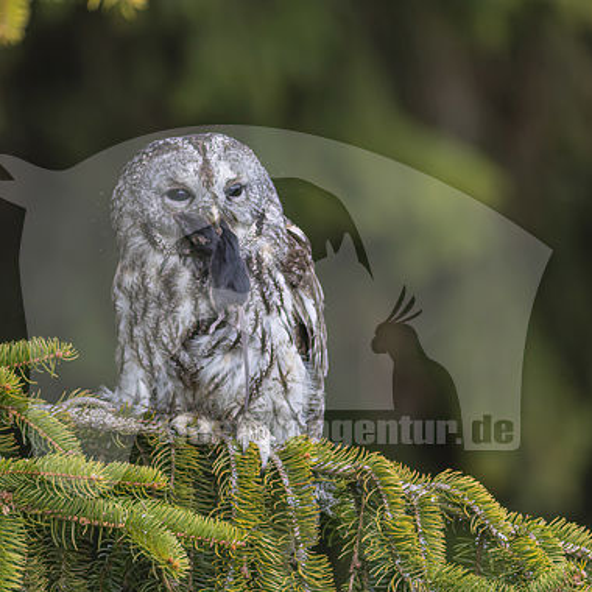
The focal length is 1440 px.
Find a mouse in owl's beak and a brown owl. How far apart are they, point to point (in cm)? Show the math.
Mouse in owl's beak: at (222, 273), depth ≈ 140.9 cm
Brown owl: at (217, 296), depth ≈ 142.9 cm
Difference across the image ≈ 2.3 cm
Depth difference = 142.9 - 140.9 = 2.0 cm
Distance = √(difference across the image² + depth difference²) = √(2.3² + 2.0²) = 3.0 cm
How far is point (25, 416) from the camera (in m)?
1.297
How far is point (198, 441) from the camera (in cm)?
142.1
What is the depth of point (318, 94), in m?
2.129
